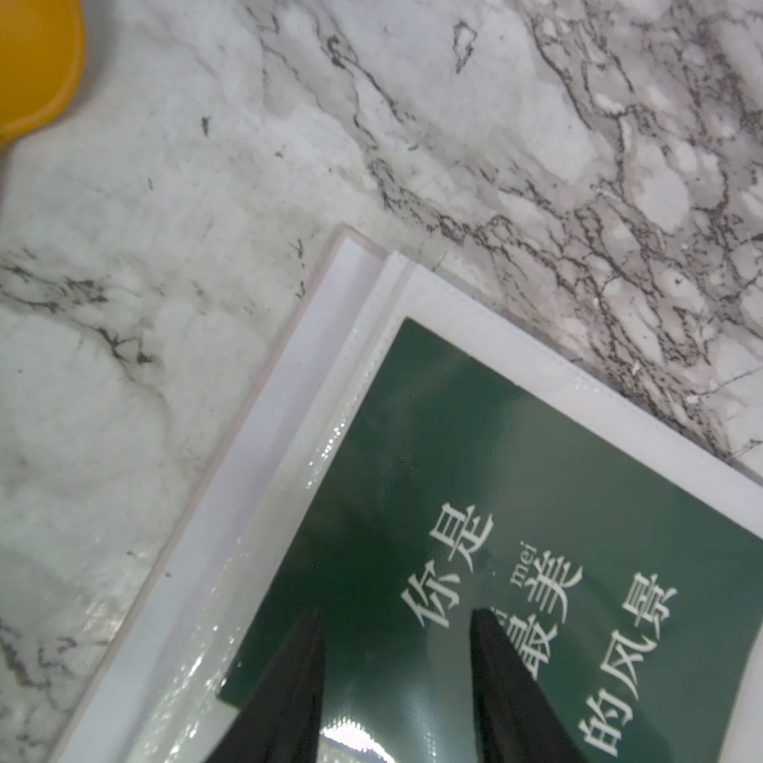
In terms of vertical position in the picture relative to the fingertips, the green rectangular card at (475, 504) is further up.
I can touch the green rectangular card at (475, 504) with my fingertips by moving 0.9 inches right, 0.4 inches up and 1.1 inches forward.
